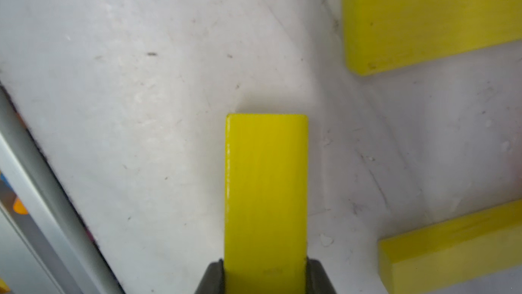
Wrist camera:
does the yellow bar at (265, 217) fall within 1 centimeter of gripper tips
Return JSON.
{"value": false}
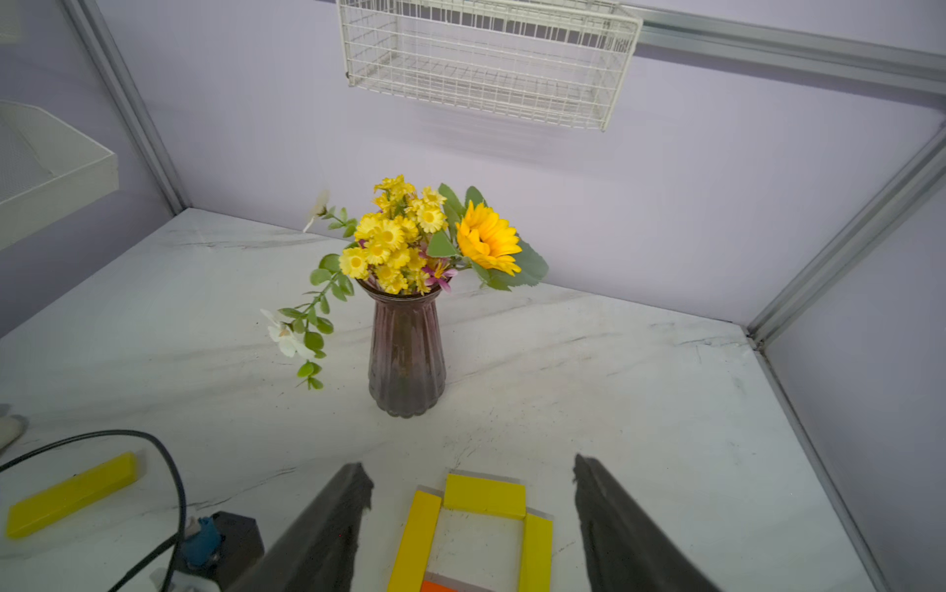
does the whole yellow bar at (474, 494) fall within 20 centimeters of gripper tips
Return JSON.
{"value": false}
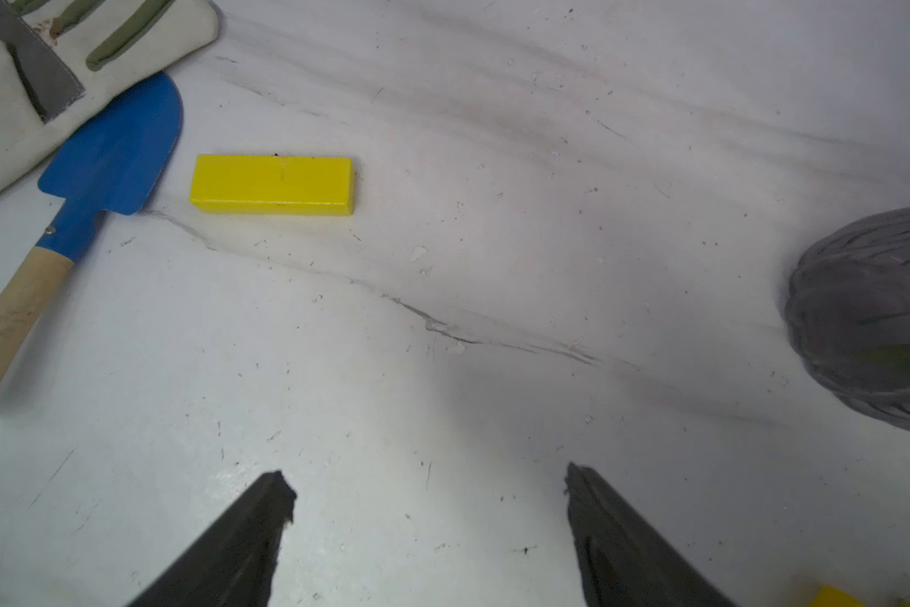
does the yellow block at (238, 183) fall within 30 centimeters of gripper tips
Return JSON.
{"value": true}
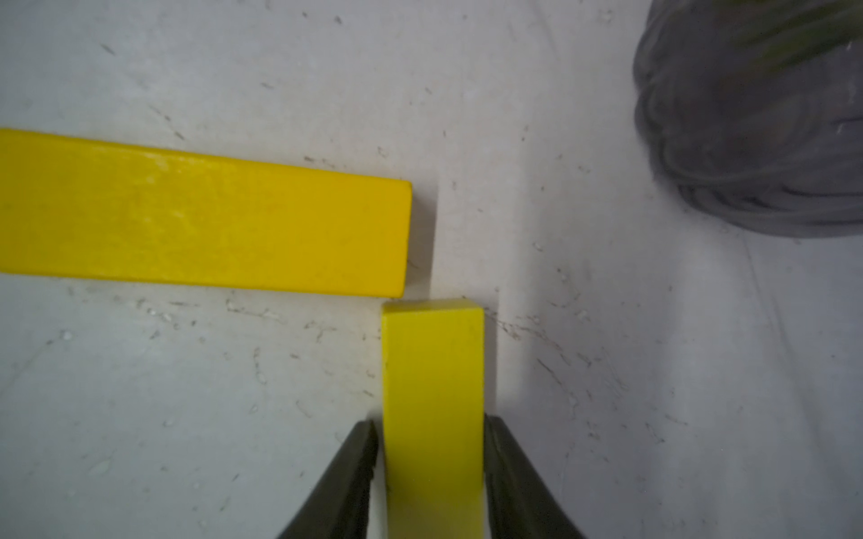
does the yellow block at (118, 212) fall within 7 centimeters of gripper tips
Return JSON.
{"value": false}
